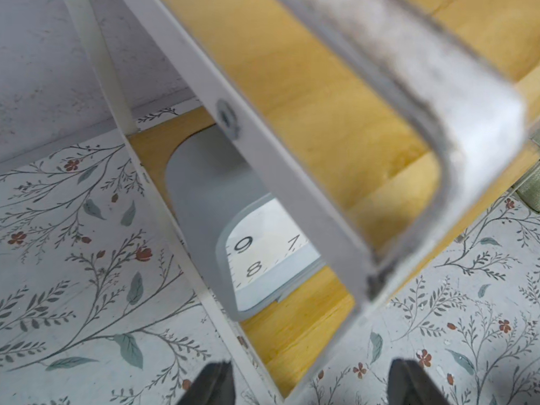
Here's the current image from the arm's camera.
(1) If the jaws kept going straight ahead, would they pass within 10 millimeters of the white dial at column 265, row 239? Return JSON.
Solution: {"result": false}
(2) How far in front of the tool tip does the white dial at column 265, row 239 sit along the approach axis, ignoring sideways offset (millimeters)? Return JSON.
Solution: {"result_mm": 60}
